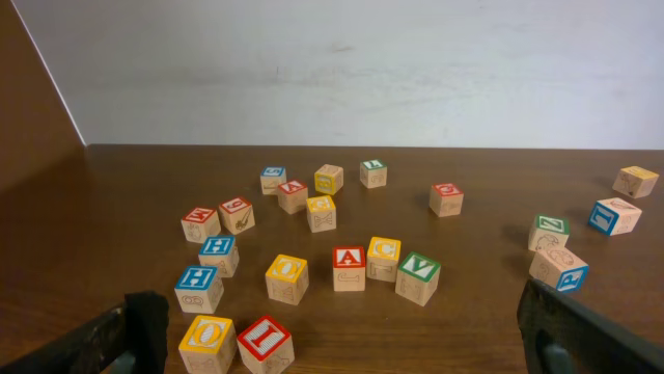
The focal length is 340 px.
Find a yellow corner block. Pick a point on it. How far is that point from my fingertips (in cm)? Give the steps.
Where the fingertips would meet: at (329, 307), depth ≈ 9.5 cm
Yellow corner block: at (203, 338), depth ≈ 24.8 cm
Forward = object depth - fingertip depth = 24.8 - 9.5 = 15.3 cm
Right of the fingertips ≈ -9.4 cm
Down from the fingertips ≈ 7.8 cm
Straight-line distance = √(forward² + right² + down²) = √(15.3² + (-9.4)² + 7.8²) = 19.6 cm
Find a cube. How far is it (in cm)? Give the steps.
Pixel: (286, 275)
Edges: (281, 300), (292, 257)
Size in pixels = √((292 - 281)² + (300 - 257)²) = 44 px
Actual size ≈ 4.0 cm
Depth = focal length × actual size / size in pixels = 340 × 4.0 / 44 = 30.9 cm
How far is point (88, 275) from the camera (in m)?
0.353
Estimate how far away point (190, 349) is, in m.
0.240
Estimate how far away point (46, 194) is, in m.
0.507
